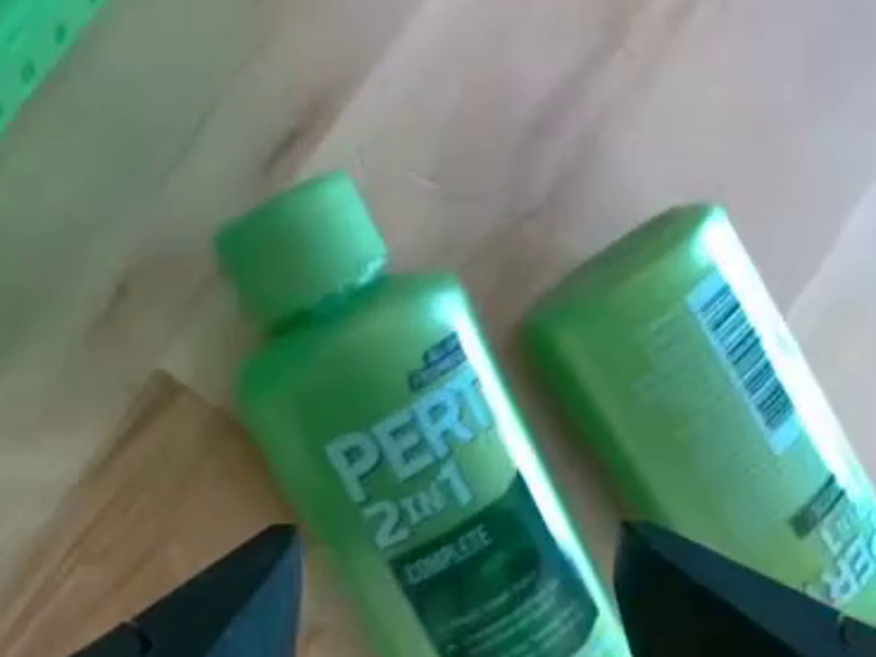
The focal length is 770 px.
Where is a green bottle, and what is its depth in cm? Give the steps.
Pixel: (379, 415)
Edges: (317, 534), (525, 430)
Apparent size = sqrt((525 - 317)^2 + (534 - 430)^2) = 233 px
Actual size ≈ 3.5 cm
Depth = focal length * actual size / apparent size = 770 * 3.5 / 233 = 11.6 cm
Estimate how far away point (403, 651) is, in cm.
11.5
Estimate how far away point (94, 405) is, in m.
0.123
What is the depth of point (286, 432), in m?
0.109
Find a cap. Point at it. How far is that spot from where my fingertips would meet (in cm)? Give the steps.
Where the fingertips would meet: pixel (473, 547), depth ≈ 10.9 cm
Cap: pixel (301, 251), depth ≈ 10.8 cm
Forward = object depth - fingertip depth = 10.8 - 10.9 = -0.1 cm
Right of the fingertips ≈ -2.4 cm
Down from the fingertips ≈ -4.2 cm
Distance = sqrt(forward^2 + right^2 + down^2) = sqrt((-0.1)^2 + (-2.4)^2 + (-4.2)^2) = 4.8 cm
